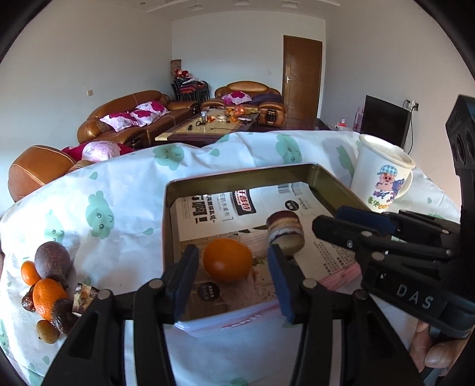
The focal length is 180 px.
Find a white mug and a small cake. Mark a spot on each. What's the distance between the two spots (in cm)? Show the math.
White mug: pixel (383, 170), depth ≈ 17.1 cm
Small cake: pixel (284, 227), depth ≈ 15.3 cm
Difference in the image plane ≈ 16.2 cm
Depth difference = 17.1 − 15.3 = 1.8 cm
Distance = √(difference in the image plane² + depth difference²) = √(16.2² + 1.8²) = 16.3 cm
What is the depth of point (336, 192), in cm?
20.2
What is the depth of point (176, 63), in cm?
328.1
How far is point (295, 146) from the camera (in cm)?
26.4
